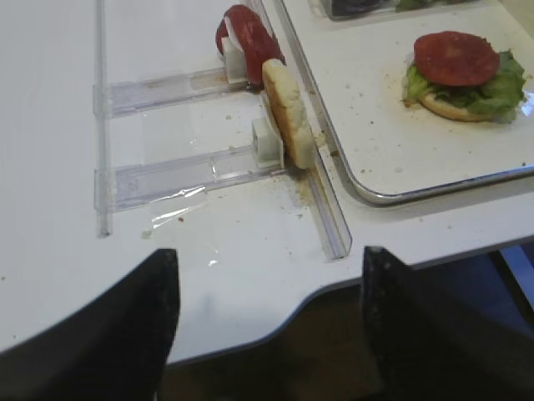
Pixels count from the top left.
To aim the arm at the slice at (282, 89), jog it 1 cm to the right and 3 cm up.
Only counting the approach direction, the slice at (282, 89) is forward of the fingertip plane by 17 cm.
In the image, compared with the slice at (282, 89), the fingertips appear lower.
